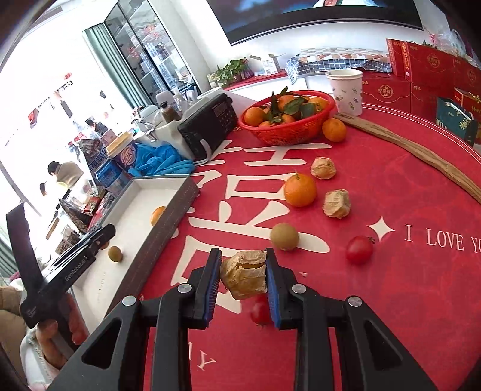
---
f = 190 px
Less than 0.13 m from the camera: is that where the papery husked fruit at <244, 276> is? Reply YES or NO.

YES

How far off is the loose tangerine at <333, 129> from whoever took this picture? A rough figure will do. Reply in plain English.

The depth of the loose tangerine at <333, 129> is 0.23 m.

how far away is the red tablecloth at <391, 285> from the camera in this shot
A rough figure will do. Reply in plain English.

Seen from the camera, the red tablecloth at <391, 285> lies at a depth of 0.10 m.

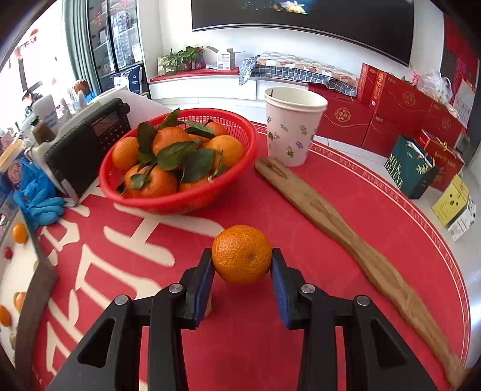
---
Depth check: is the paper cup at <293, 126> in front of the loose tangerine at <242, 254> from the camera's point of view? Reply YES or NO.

NO

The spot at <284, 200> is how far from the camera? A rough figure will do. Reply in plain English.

The spot at <284, 200> lies at roughly 0.19 m from the camera.

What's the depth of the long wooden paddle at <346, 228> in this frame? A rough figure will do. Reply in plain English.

The depth of the long wooden paddle at <346, 228> is 0.15 m.

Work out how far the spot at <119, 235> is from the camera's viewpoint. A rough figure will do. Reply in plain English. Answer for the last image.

The spot at <119, 235> sits 0.16 m from the camera.

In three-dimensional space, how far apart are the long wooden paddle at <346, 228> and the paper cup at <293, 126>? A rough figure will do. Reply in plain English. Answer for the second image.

The paper cup at <293, 126> lies at a distance from the long wooden paddle at <346, 228> of about 0.11 m.

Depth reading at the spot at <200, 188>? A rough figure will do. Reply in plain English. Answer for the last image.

The estimated depth of the spot at <200, 188> from the camera is 0.13 m.

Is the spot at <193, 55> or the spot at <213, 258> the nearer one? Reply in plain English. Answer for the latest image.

Comparing the spot at <193, 55> with the spot at <213, 258>, the nearer to the camera is the spot at <213, 258>.

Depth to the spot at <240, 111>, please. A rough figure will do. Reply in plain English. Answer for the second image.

The spot at <240, 111> sits 1.30 m from the camera.

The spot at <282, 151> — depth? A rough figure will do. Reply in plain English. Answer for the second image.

Along the camera's viewing axis, the spot at <282, 151> is 0.20 m out.

